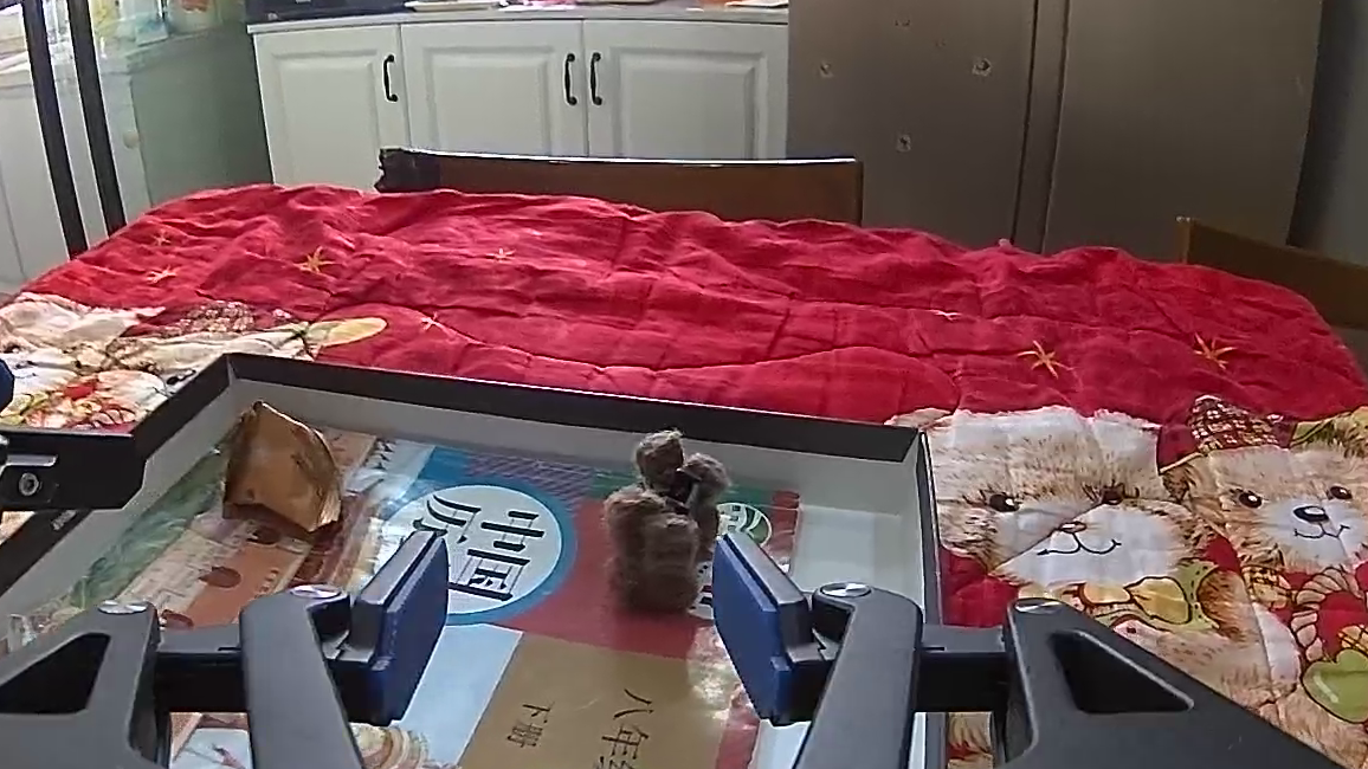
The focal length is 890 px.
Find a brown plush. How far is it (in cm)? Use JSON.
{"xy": [663, 523], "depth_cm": 27.3}
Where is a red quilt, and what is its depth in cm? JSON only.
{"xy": [1143, 438], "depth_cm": 35.6}
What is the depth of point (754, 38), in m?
1.68
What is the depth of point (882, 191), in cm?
137.8
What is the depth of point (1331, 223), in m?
1.06
